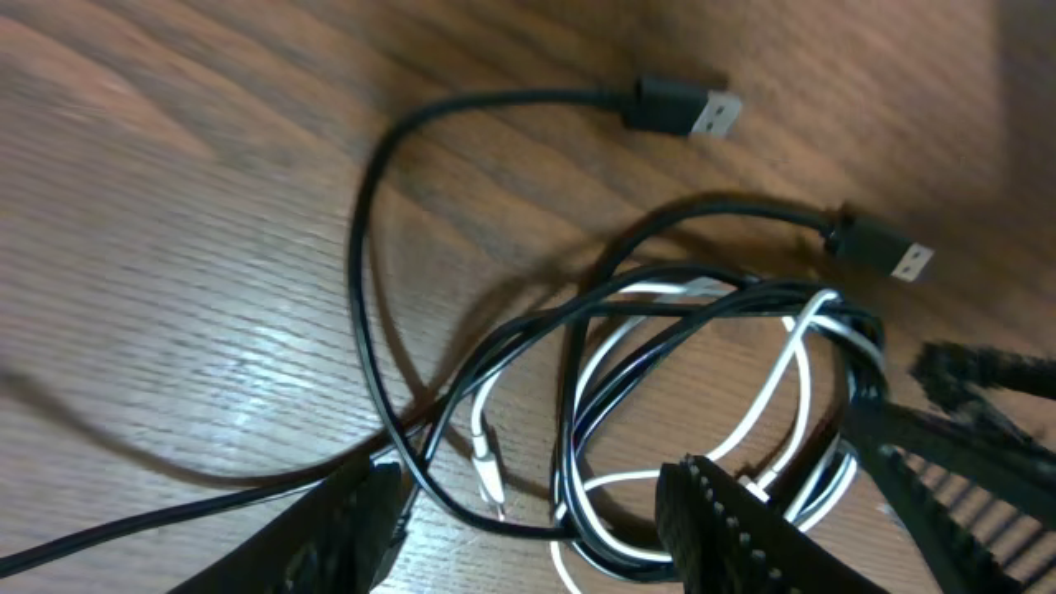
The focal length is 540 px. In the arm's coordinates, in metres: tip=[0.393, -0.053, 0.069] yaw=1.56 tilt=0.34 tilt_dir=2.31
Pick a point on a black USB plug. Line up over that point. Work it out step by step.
Black USB plug: at (677, 108)
Where the gripper would land: (467, 352)
Offset right in the picture ≈ 0.064 m
Offset up in the picture ≈ 0.075 m
Picture right, in the arm's axes = (cos(yaw), sin(yaw)) = (cos(1.56), sin(1.56)) = (0.011, 1.000)
Picture up, in the arm's axes = (-sin(yaw), cos(yaw)) = (-1.000, 0.011)
Move = offset right · picture right + offset up · picture up = 0.064 · (0.011, 1.000) + 0.075 · (-1.000, 0.011) = (-0.074, 0.065) m
Target = tip + move = (0.393, -0.053) + (-0.074, 0.065) = (0.319, 0.012) m
Distance to move = √((-0.074)² + 0.065²) = 0.098 m
Lined up already (within 0.02 m)? 0.098 ≥ 0.02, so no
